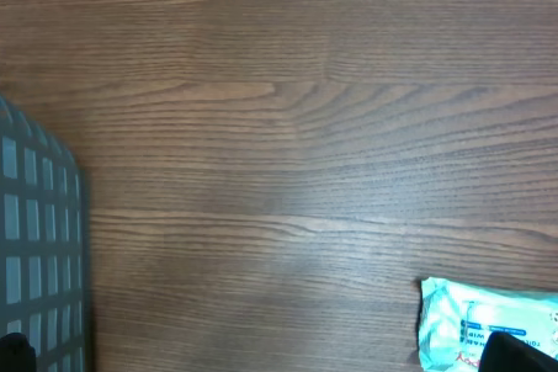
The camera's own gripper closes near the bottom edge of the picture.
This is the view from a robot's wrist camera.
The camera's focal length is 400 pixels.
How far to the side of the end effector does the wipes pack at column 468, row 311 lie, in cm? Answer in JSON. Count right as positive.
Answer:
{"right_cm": 17.7}
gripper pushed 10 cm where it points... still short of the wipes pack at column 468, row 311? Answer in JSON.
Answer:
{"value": true}
